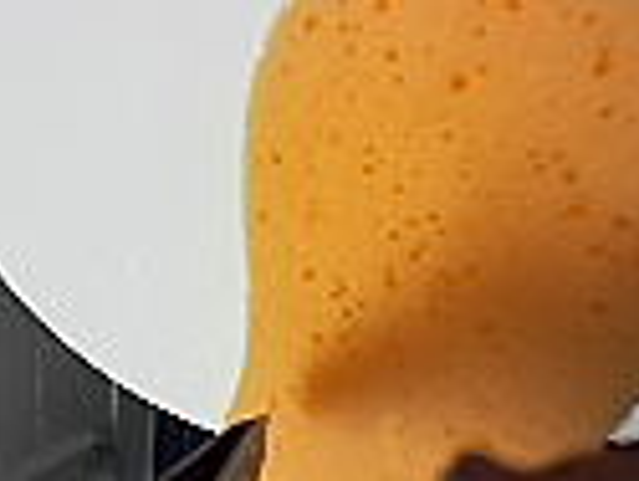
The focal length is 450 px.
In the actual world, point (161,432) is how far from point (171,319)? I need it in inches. 37.4 inches.
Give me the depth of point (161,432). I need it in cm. 106.4 centimeters.
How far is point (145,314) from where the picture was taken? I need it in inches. 10.6 inches.
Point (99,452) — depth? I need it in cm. 90.6 centimeters.
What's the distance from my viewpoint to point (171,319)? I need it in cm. 25.9 centimeters.
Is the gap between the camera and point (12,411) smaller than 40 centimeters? No.
